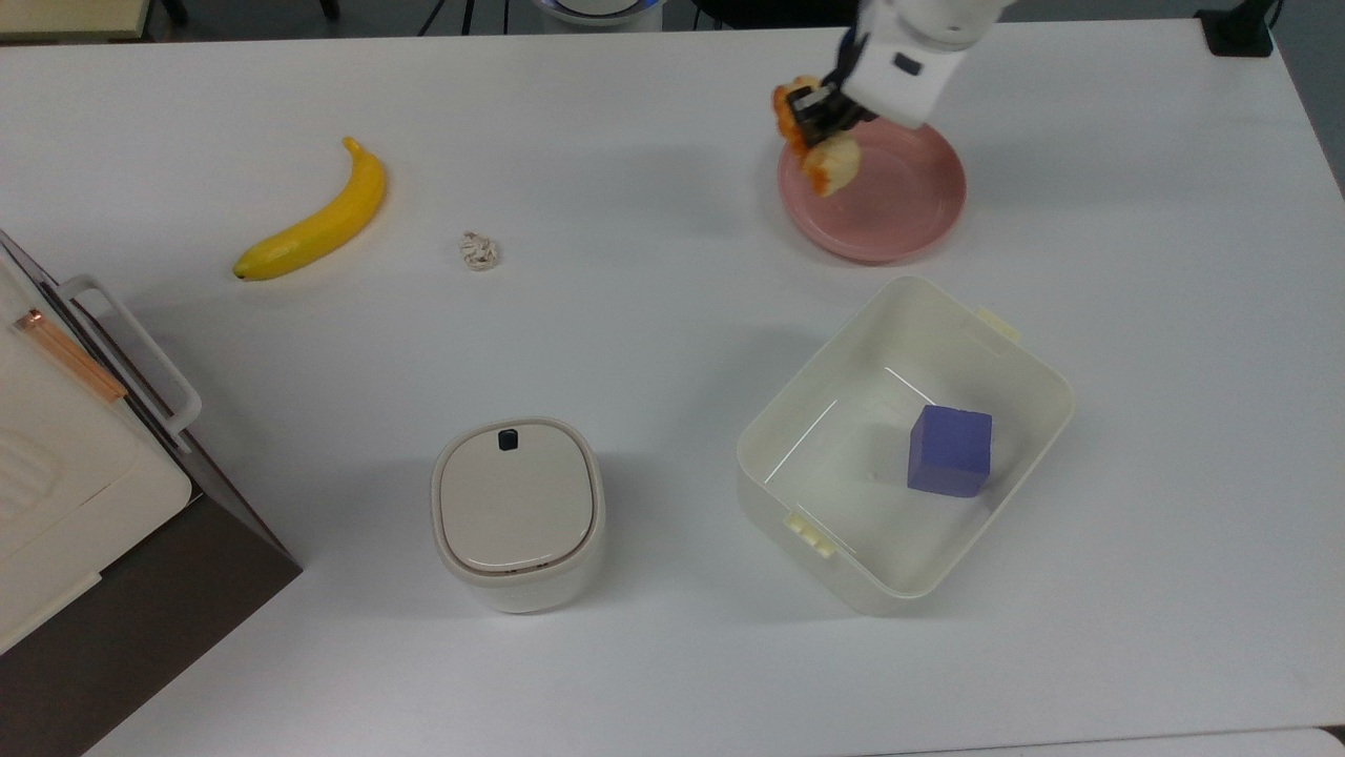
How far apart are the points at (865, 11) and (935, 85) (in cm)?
7.6
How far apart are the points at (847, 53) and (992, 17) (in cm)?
12.3
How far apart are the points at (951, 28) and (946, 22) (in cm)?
0.7
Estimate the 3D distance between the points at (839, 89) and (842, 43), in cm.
3.5
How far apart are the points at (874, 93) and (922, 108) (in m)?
0.036
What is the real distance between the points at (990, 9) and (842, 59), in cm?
14.4
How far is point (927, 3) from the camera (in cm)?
63.1
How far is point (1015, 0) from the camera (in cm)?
61.4
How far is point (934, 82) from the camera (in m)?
0.665
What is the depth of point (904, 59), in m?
0.660
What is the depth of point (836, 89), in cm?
75.8
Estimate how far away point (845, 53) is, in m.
0.734
